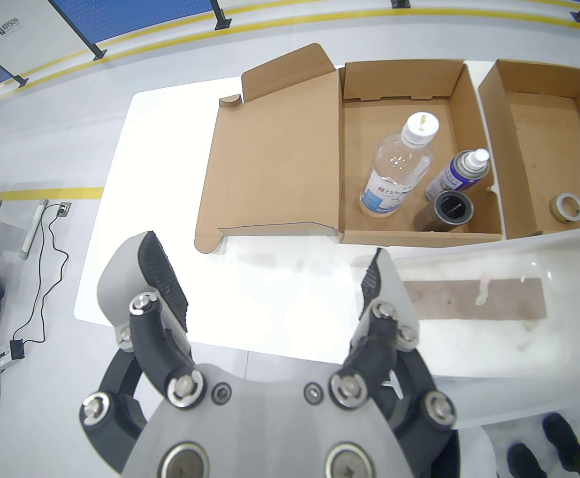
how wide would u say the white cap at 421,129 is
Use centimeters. 2.9 centimeters
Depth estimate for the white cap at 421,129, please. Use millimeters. 201 millimeters
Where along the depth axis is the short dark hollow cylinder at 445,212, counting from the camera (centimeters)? 30.0 centimeters
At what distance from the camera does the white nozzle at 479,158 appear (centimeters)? 25.0 centimeters
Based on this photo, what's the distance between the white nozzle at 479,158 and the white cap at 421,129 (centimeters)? 12.1 centimeters
